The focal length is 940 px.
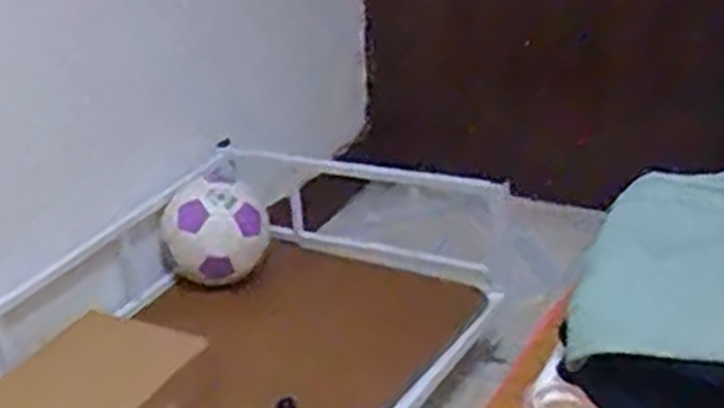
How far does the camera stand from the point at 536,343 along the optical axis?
178.0 centimetres

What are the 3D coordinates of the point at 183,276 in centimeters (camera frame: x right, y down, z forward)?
(-34.3, 13.7, 178.8)

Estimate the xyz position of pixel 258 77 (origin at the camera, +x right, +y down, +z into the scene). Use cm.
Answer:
(-21.4, -25.6, 195.1)

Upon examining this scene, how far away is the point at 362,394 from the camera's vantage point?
1642 mm

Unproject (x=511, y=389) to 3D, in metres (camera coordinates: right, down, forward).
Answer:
(0.265, 0.339, 1.768)

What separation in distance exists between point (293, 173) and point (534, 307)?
0.53 m

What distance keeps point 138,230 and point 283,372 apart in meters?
0.40

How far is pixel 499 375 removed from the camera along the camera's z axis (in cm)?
177.4

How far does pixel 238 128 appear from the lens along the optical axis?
1.93 m

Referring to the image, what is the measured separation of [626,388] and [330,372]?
3.311 ft

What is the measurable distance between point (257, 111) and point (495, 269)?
569 mm

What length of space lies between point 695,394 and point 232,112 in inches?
55.27

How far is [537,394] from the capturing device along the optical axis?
0.74m

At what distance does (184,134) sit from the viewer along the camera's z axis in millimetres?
1920

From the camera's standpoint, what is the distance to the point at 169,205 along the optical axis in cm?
174.7

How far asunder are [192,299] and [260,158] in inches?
13.50

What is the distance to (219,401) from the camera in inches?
63.20

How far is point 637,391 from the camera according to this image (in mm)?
699
